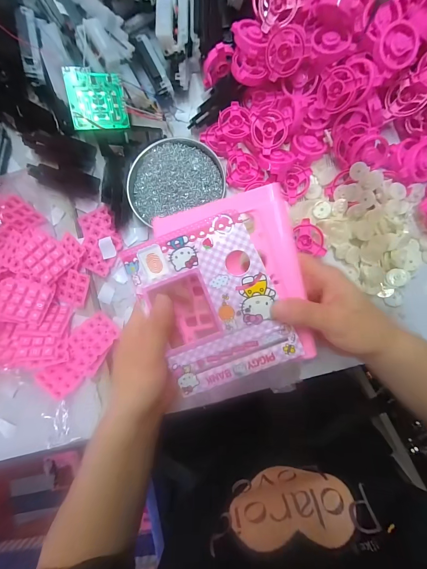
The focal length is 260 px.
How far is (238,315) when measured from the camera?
228 mm

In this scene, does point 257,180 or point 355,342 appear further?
point 257,180

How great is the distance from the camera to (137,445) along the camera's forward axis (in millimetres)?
251

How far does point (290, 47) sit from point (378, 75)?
112 mm

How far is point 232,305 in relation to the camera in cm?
22.6

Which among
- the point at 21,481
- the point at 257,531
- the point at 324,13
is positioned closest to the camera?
the point at 257,531

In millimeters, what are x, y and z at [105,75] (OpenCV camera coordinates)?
(-146, -282, 354)

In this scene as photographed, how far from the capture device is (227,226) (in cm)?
22.2

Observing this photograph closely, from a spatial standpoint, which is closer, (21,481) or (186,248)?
(186,248)

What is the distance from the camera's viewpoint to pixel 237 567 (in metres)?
0.188

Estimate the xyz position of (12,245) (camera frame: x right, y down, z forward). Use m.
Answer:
(-0.274, -0.053, 0.358)

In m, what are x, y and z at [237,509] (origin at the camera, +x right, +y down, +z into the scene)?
(0.020, 0.189, 0.220)

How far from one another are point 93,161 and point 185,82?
0.575 feet

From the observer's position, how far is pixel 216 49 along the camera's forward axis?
347mm

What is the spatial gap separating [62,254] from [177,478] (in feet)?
1.188

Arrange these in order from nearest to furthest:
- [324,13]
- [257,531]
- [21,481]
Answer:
[257,531], [324,13], [21,481]

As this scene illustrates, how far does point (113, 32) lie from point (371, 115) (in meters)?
0.358

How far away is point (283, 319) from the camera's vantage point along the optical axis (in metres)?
0.223

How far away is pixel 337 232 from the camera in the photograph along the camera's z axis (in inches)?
13.60

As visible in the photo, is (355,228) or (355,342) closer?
(355,342)

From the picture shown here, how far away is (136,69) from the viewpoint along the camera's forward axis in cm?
37.8
